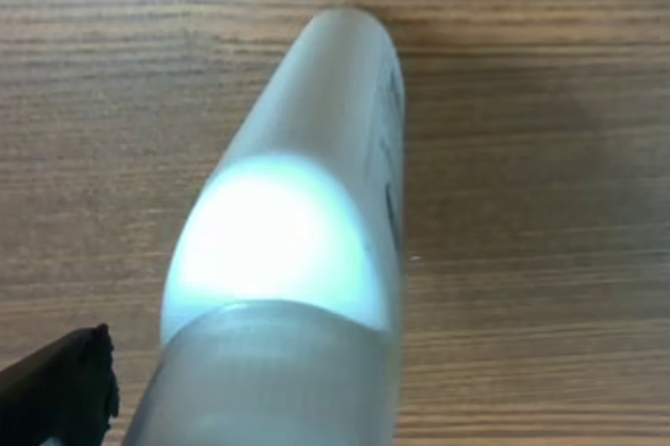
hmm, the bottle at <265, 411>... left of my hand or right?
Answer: left
